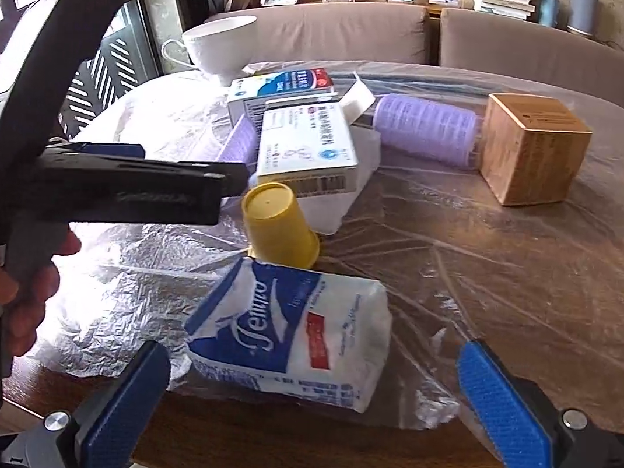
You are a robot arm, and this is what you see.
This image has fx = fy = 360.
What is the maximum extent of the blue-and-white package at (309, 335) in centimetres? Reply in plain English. Roughly 7.9 centimetres.
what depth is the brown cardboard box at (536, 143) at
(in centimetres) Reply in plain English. About 17.0 centimetres.
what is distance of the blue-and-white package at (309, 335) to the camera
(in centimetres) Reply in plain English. It's about 12.7 centimetres away.
